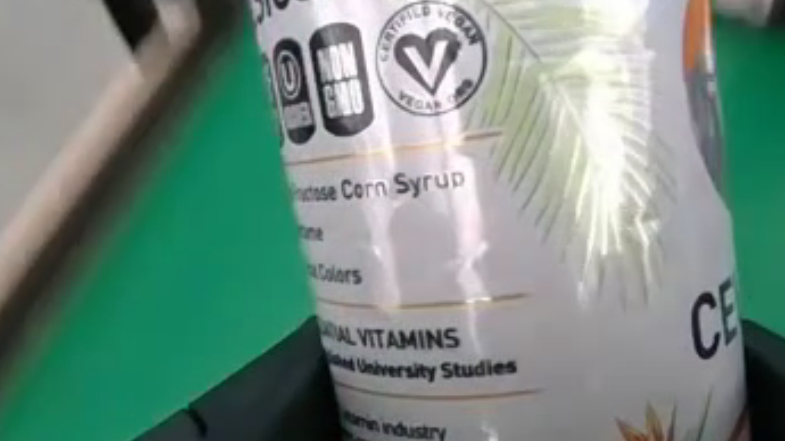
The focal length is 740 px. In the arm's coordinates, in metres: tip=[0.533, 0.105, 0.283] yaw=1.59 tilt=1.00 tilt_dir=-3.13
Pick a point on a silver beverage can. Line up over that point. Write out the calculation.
Silver beverage can: at (508, 198)
Where the gripper would land: (536, 353)
Error right in the image ≈ -0.006 m
Error up in the image ≈ -0.003 m
Image right, in the arm's axes = (cos(yaw), sin(yaw)) = (cos(1.59), sin(1.59)) = (-0.019, 1.000)
Image up, in the arm's axes = (-sin(yaw), cos(yaw)) = (-1.000, -0.019)
Move = error right × image right + error up × image up = -0.006 × (-0.019, 1.000) + (-0.003) × (-1.000, -0.019) = (0.003, -0.006) m
New position = tip + move = (0.533, 0.105) + (0.003, -0.006) = (0.536, 0.099) m
Distance to move = √(0.003² + (-0.006)²) = 0.007 m
Lined up already (within 0.02 m)? 0.007 < 0.02, so yes
